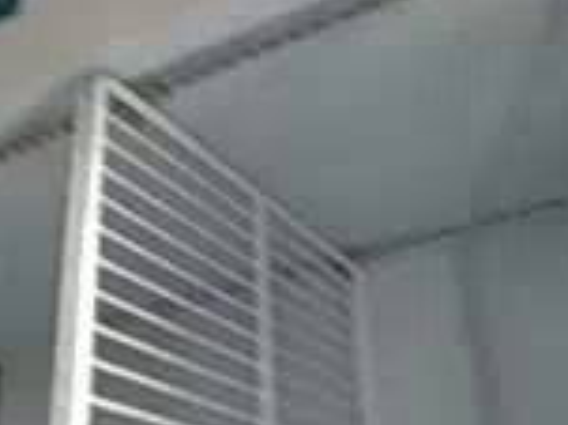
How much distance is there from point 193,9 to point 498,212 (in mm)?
326

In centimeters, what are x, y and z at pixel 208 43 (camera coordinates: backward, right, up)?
(-42.7, -4.0, 8.9)

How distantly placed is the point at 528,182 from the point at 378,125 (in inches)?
5.51

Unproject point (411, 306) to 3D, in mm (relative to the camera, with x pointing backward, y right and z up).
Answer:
(-672, 104, -76)

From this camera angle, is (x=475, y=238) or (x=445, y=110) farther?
(x=475, y=238)

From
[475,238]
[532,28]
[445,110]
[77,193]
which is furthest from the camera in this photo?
[475,238]

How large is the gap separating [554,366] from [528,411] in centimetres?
3.8

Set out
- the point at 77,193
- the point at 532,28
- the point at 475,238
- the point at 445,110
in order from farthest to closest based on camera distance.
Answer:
the point at 475,238
the point at 445,110
the point at 532,28
the point at 77,193

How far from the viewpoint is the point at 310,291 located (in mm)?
670

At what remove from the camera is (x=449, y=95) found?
0.49 meters

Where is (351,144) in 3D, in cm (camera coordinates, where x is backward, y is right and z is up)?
(-53.2, 4.4, 4.4)

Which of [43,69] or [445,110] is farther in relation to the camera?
[445,110]

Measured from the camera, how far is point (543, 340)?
61.7 centimetres

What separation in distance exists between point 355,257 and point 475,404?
6.00 inches

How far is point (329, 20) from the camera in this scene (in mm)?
419

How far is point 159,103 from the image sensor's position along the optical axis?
472mm

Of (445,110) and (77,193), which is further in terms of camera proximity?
(445,110)

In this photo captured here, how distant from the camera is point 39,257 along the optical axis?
2.128 ft

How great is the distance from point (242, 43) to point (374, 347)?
33.4cm

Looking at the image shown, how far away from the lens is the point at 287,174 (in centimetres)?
56.5

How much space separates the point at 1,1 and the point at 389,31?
0.28m

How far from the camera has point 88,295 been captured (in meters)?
0.38

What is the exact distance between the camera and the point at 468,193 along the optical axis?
0.60 meters
